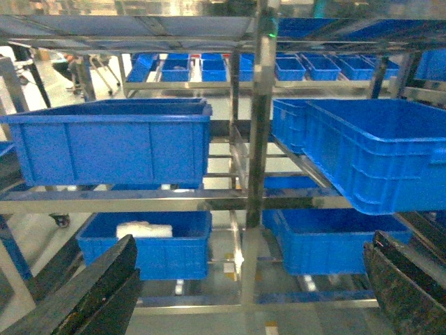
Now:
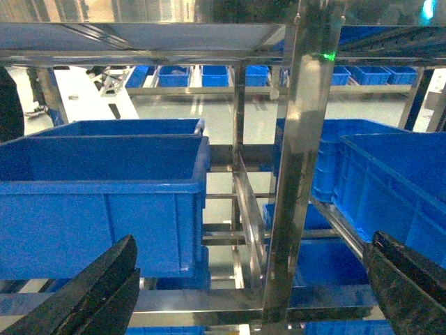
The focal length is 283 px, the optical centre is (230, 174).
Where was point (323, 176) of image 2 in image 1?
[296, 134]
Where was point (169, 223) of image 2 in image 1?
[188, 143]
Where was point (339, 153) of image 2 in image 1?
[306, 114]
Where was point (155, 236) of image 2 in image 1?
[179, 152]
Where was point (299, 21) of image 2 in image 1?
[258, 15]
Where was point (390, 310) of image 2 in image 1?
on the gripper
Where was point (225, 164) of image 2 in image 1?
[223, 136]
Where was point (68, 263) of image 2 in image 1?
[121, 173]
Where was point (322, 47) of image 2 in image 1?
[269, 30]
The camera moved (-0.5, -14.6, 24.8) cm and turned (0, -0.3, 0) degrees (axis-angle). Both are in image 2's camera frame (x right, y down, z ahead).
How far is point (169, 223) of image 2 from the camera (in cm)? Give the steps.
In image 1: (188, 143)
Lens distortion: small
Corrected for the turn = (188, 143) rotated by (0, 0.3, 0) degrees = (190, 143)
Parallax in y = 143 − 223 = -80 px
Pixels from centre = 143 − 174 = -31 px
Depth = (focal length × move down − pixels from centre × move ahead) ÷ parallax = (283 × (-14.6) − (-31) × 24.8) ÷ (-80) = (-4131.8 − (-768.8)) ÷ (-80) = -3363 ÷ (-80) = 42.0 cm
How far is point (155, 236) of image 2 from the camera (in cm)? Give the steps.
In image 1: (179, 152)
Lens distortion: small
Corrected for the turn = (179, 152) rotated by (0, 0.3, 0) degrees = (181, 152)
Parallax in y = 152 − 236 = -84 px
Pixels from centre = 152 − 174 = -22 px
Depth = (focal length × move down − pixels from centre × move ahead) ÷ parallax = (283 × (-14.6) − (-22) × 24.8) ÷ (-84) = (-4131.8 − (-545.6)) ÷ (-84) = -3586.2 ÷ (-84) = 42.7 cm
